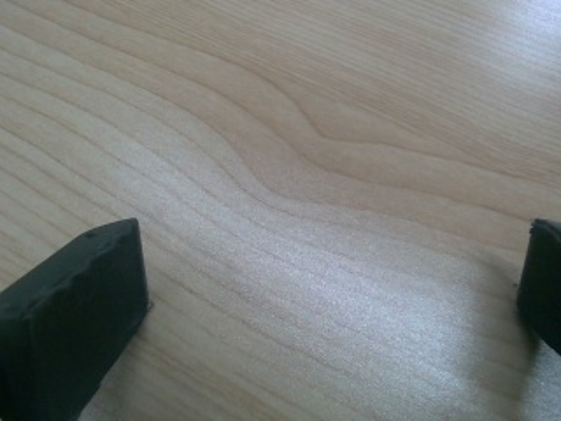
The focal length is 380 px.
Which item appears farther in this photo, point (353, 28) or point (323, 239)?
point (353, 28)

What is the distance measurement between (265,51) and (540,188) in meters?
0.100

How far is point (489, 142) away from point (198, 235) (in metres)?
0.092

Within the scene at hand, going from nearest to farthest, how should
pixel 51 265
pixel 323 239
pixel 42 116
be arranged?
pixel 51 265 < pixel 323 239 < pixel 42 116

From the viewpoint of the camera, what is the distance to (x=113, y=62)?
5.40 inches

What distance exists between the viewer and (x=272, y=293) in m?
0.098

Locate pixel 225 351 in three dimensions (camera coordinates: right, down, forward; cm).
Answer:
(-1.3, 3.4, 9.2)

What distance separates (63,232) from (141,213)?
0.070 feet

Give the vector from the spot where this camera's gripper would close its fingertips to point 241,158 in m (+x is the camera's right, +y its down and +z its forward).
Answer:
(-0.026, -0.022, 0.005)

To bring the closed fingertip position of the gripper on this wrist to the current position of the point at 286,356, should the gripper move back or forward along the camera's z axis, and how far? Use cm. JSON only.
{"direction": "back", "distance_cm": 2.1}

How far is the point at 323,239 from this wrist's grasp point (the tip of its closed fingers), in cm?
0.9

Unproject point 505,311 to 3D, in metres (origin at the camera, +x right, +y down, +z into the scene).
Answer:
(0.057, 0.026, 0.094)

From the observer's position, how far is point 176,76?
0.435ft

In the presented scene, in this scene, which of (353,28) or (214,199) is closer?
(214,199)

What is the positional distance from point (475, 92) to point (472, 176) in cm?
3.4

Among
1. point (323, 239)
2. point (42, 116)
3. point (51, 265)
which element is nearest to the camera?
point (51, 265)

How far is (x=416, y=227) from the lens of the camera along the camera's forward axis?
0.104m

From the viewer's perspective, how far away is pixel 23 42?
14.3 cm

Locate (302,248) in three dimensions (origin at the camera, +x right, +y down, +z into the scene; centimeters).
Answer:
(0.6, 1.0, 10.3)

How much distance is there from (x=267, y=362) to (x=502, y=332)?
5.8 cm

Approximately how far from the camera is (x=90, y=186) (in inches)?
4.50

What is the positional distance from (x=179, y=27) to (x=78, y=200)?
0.250ft

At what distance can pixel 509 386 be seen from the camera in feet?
0.283

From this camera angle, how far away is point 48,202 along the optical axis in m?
0.112

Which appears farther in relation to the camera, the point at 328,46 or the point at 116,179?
the point at 328,46

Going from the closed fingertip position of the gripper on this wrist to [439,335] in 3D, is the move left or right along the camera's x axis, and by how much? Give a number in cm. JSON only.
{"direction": "right", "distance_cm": 2.5}

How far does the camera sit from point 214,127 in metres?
0.122
